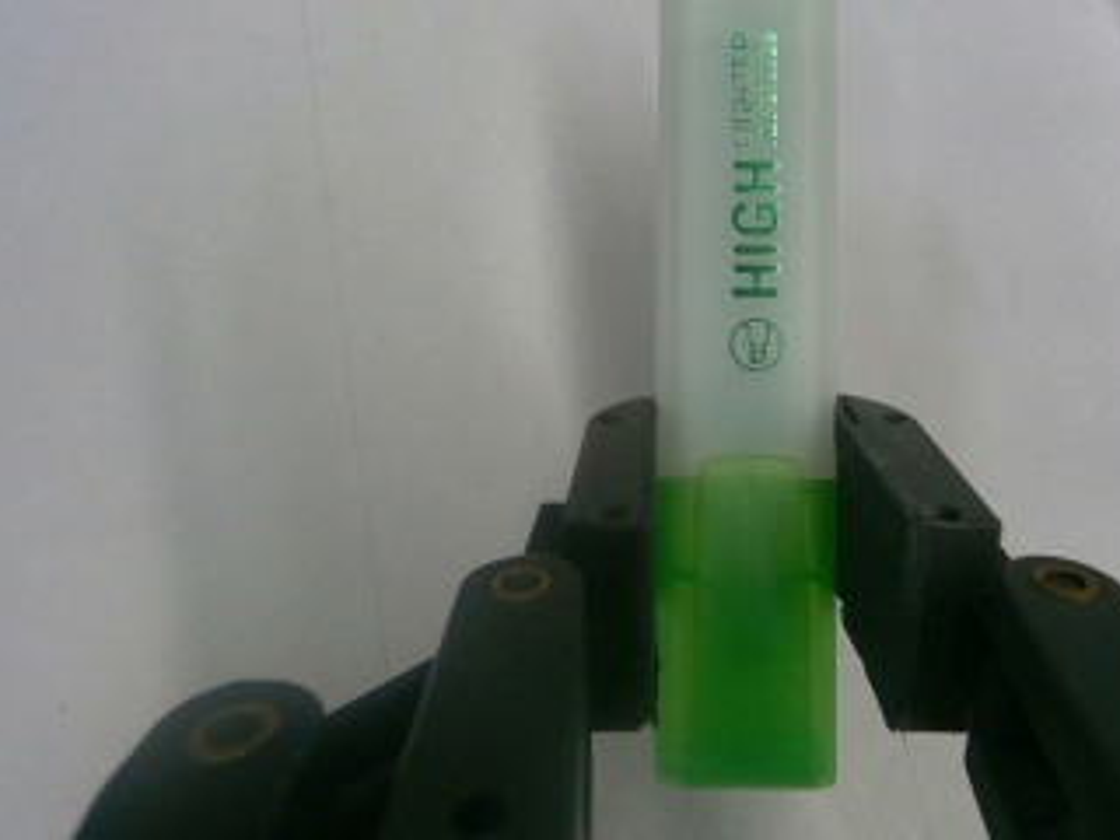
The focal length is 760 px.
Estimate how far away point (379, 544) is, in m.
0.148
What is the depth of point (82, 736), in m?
0.137
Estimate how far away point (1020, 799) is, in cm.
6.4
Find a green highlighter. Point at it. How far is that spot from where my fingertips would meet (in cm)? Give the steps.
Where the fingertips would meet: pixel (737, 463), depth ≈ 11.2 cm
Green highlighter: pixel (747, 47), depth ≈ 8.9 cm
Ahead = object depth - fingertip depth = 8.9 - 11.2 = -2.3 cm
Right of the fingertips ≈ -0.1 cm
Down from the fingertips ≈ -5.0 cm
Straight-line distance = √(ahead² + right² + down²) = √((-2.3)² + (-0.1)² + (-5.0)²) = 5.5 cm
